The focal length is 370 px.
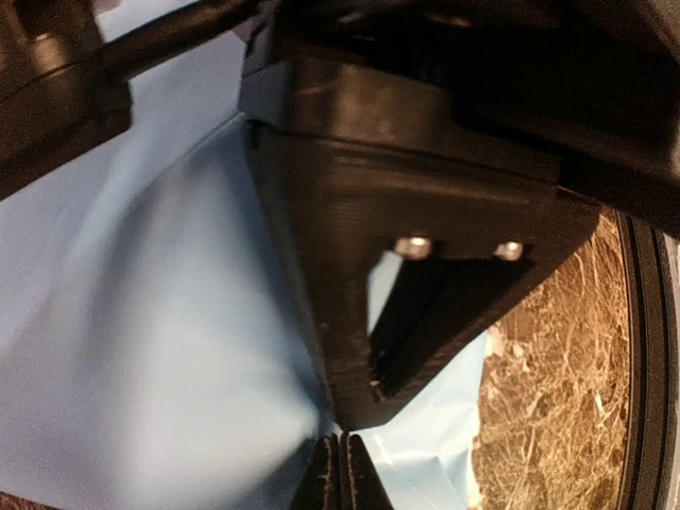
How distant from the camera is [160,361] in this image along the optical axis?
0.293ft

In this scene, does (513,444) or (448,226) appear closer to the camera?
(448,226)

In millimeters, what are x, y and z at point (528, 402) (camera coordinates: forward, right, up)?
(114, 73, -54)

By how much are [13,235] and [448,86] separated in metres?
0.125

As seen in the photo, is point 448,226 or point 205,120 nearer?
point 448,226

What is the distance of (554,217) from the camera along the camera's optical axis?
0.053m

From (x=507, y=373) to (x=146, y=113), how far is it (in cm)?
15.6

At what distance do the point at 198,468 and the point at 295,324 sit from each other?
0.163 ft

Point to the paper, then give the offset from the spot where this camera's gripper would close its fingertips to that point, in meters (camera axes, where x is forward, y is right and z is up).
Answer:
(159, 351), offset (-0.002, -0.049, 0.028)

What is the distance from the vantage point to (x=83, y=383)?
8.1cm

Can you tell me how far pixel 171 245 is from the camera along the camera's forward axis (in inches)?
3.89

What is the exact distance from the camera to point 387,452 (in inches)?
3.85

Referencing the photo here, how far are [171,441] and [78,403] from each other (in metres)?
0.029

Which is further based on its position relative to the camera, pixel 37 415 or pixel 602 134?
pixel 37 415

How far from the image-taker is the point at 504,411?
0.111 meters

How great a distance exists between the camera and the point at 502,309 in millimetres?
73

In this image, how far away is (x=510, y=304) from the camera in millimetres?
72

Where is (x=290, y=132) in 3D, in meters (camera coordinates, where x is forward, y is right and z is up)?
(0.037, -0.004, 0.013)
